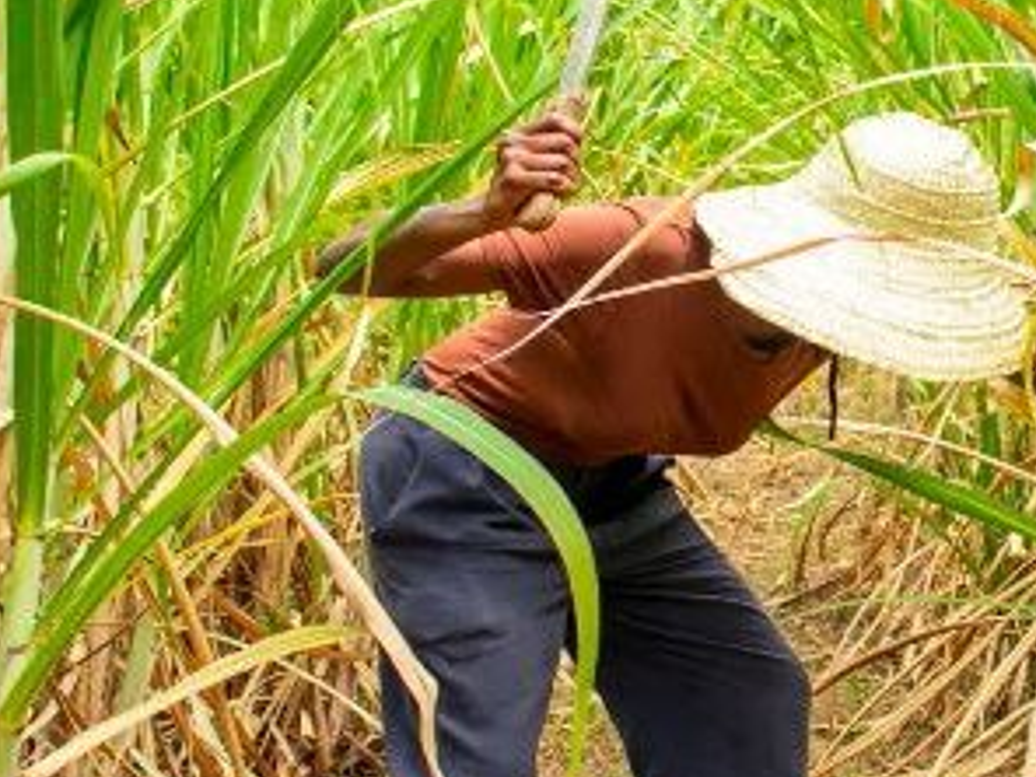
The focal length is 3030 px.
The depth of the pant leg @ column 708, row 743 is 5.0 metres.
The picture puts the orange shirt @ column 614, row 344 at a depth of 4.5 metres.
For the surface at column 764, row 715 versus the surface at column 827, row 285, closer to the camera is the surface at column 827, row 285.
The straw hat @ column 880, row 253 sits 4.0 metres from the camera.
Straight-line distance, the straw hat @ column 880, row 253 to the surface at column 736, row 365: 0.5 metres.
The surface at column 736, row 365 is at a depth of 4.5 metres.
The distance from the camera to the surface at column 495, row 684 comes out to 4.6 metres.
